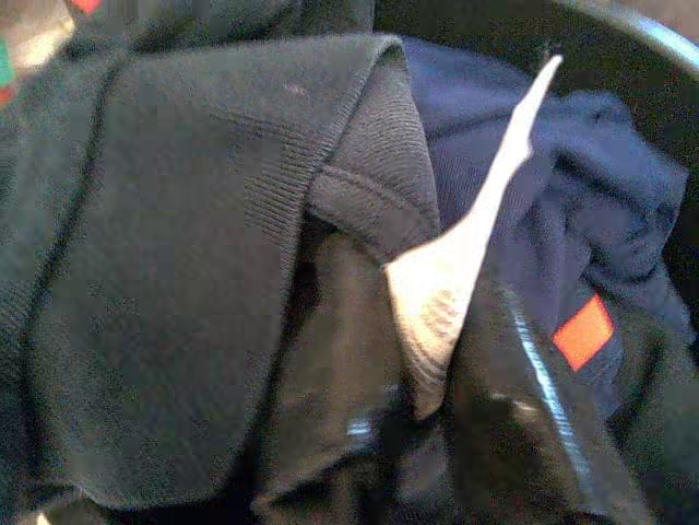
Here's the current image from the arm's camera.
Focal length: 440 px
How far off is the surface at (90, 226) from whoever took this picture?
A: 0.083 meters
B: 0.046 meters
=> A
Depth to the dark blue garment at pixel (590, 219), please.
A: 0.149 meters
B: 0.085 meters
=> A
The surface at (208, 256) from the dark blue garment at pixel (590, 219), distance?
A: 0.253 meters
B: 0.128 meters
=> B
